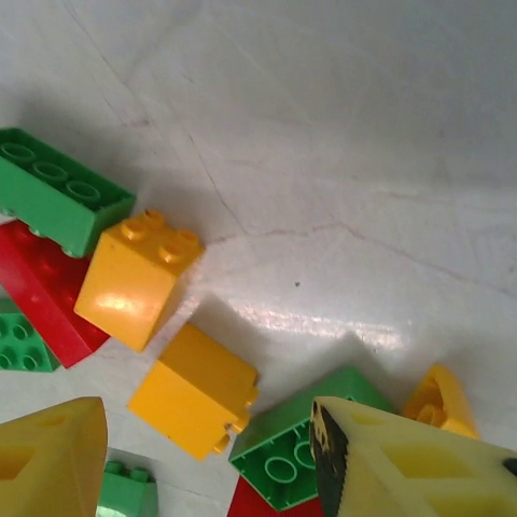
To be level with the yellow lego at 193,390, the gripper must still advance 55 mm.
